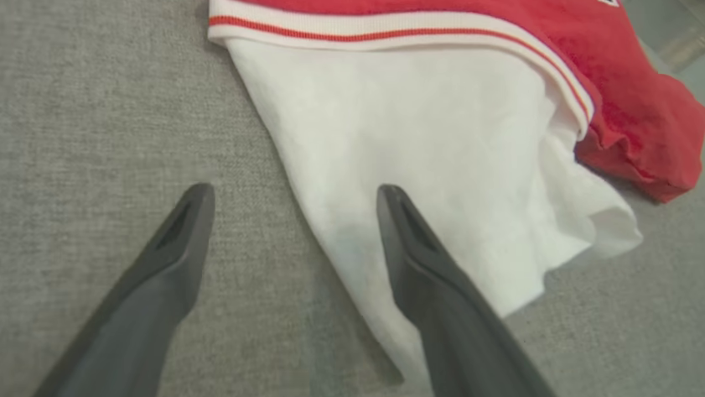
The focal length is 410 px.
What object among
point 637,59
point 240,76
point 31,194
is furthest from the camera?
point 637,59

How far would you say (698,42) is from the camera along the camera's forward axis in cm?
310.4

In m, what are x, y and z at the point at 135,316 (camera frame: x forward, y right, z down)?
(0.067, -0.037, 0.021)

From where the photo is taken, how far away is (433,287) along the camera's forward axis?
0.268 ft

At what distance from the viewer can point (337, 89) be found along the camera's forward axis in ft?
0.465

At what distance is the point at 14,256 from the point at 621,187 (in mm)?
265

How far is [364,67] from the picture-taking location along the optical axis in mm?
148

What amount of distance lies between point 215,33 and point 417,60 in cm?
7.4

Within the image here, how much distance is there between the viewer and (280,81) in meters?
0.134

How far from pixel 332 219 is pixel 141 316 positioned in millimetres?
67

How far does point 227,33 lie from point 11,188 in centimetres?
8.2

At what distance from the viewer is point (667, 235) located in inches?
9.46

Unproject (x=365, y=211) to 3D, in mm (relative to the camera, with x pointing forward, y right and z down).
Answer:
(130, 4, 4)

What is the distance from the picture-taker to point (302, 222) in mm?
123

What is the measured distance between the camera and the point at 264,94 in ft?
0.429

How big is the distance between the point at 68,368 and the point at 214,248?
0.162 feet

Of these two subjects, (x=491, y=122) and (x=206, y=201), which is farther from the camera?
(x=491, y=122)

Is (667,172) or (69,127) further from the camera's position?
(667,172)

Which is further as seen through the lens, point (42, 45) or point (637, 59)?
point (637, 59)

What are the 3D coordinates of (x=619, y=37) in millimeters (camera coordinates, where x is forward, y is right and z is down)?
(197, 119, -72)

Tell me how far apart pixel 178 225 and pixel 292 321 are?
0.131 feet

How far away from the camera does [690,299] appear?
222 millimetres

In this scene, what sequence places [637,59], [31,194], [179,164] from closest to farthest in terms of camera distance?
[31,194] → [179,164] → [637,59]
